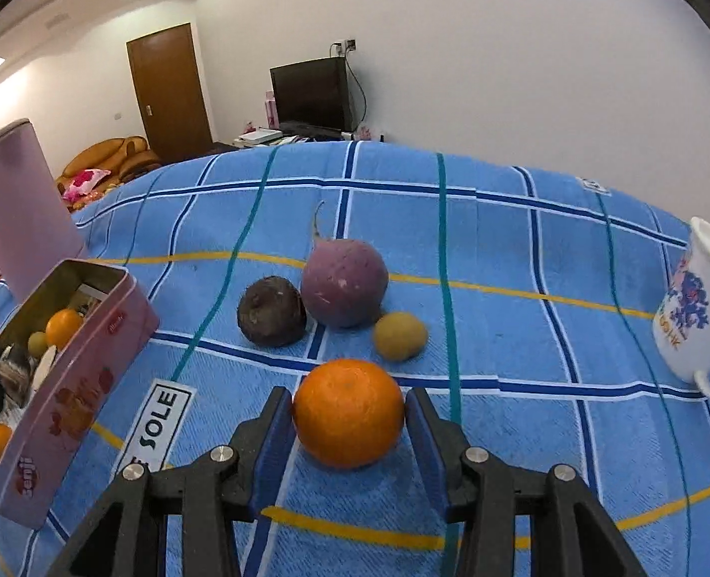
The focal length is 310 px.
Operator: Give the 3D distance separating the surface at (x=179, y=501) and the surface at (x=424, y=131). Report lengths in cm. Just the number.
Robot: 152
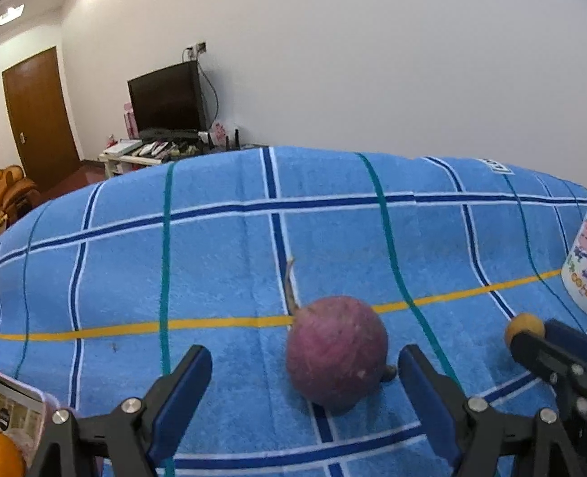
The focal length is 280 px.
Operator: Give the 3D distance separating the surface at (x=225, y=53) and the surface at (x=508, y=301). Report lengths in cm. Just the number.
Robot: 161
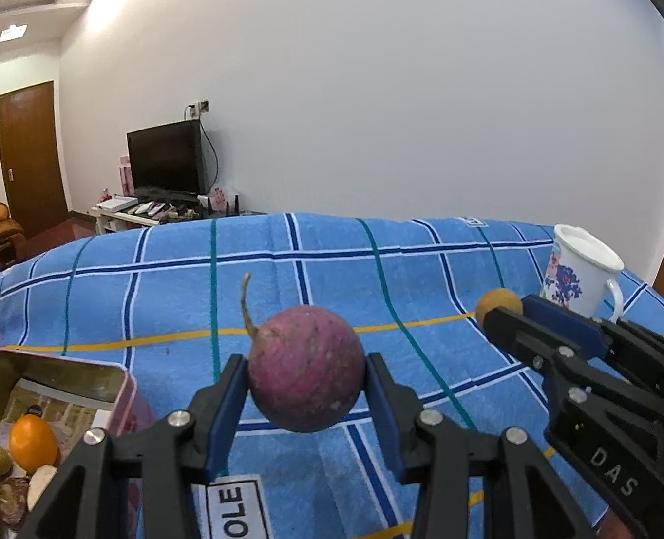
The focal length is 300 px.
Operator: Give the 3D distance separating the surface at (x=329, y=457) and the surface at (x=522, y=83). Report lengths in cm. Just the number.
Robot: 130
